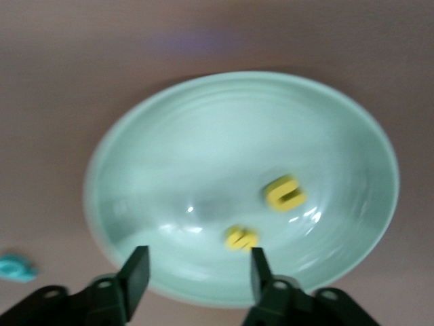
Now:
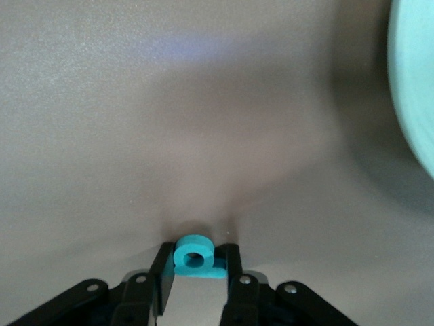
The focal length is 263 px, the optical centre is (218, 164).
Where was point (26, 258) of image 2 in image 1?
out of view
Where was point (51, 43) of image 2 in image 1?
out of view
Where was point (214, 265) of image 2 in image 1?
[25, 273]
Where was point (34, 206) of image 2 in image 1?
out of view
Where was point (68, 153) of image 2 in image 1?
out of view
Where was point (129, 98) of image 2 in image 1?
out of view
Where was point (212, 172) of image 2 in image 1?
[22, 226]
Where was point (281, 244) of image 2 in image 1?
[74, 268]
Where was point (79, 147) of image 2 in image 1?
out of view
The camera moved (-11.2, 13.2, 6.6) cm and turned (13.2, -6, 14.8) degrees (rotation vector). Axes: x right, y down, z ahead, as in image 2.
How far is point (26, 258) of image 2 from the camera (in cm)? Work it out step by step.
In image 1: out of view, so can't triangulate
Depth by eye ≈ 15.6 cm
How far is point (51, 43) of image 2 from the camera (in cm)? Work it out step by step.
In image 1: out of view, so can't triangulate
Depth by eye ≈ 11.8 cm
